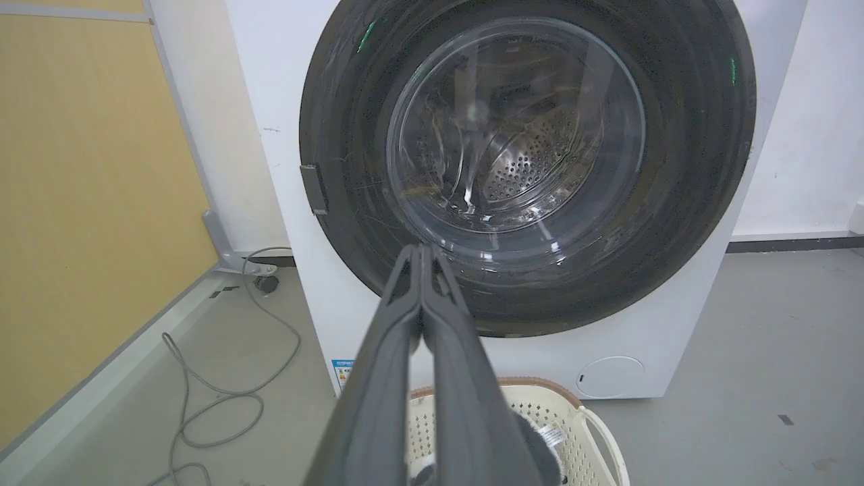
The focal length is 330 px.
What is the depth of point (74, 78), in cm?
63.8
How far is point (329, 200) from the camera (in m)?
0.407
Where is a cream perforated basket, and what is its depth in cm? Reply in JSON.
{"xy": [538, 399], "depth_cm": 49.7}
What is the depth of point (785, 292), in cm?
82.2
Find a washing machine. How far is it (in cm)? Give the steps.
Position in the image: (520, 132)
Opposite edges: (279, 199), (742, 199)
Size in pixels = 742 - 279 = 463 px
Actual size ≈ 60.0 cm
Distance from the camera = focal length × actual size / size in pixels = 330 × 60.0 / 463 = 42.8 cm
